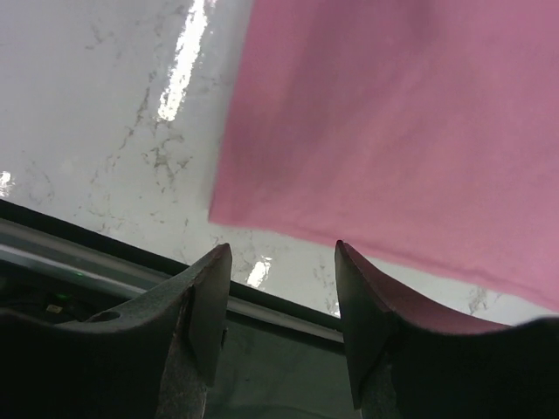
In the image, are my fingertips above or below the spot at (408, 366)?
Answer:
above
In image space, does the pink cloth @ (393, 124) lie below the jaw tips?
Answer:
no
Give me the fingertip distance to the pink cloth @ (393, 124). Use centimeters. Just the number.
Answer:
7.9
